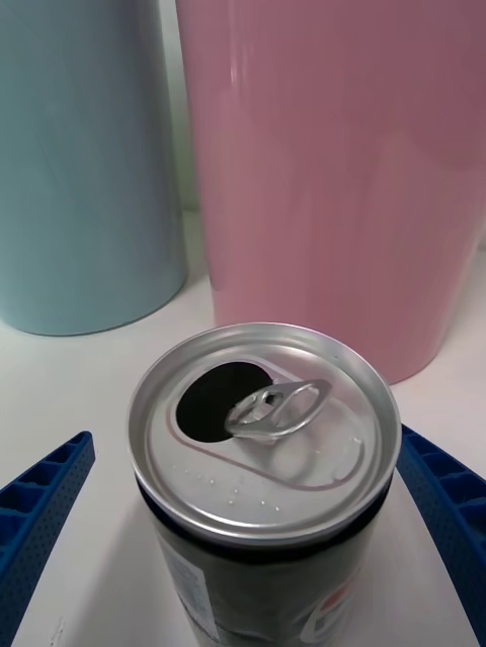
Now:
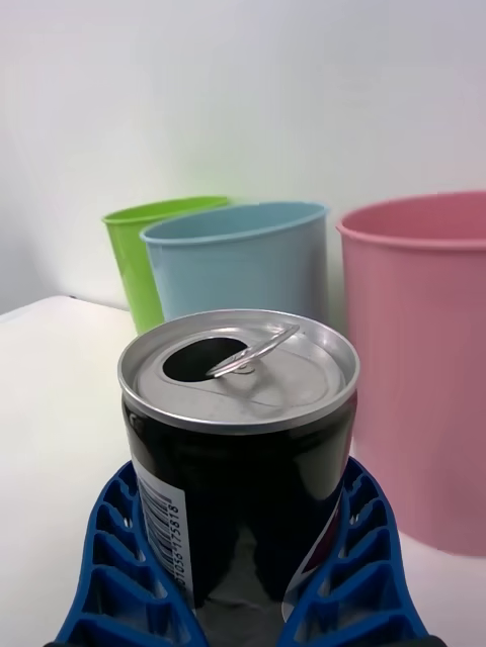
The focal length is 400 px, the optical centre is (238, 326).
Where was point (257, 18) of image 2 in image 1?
out of view
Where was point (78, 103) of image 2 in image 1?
out of view
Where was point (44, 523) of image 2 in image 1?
out of view
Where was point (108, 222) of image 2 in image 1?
out of view
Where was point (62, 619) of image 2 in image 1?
out of view
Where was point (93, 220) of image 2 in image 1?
out of view
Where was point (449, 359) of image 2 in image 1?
[342, 46]
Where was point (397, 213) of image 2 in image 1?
out of view
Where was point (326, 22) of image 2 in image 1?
out of view
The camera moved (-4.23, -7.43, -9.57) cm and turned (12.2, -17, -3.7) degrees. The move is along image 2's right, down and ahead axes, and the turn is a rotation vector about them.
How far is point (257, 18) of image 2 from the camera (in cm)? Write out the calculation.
In image 1: out of view, so can't triangulate
Depth by eye ≈ 41.5 cm
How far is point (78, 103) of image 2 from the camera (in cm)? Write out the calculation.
In image 1: out of view, so can't triangulate
Depth by eye ≈ 65.4 cm
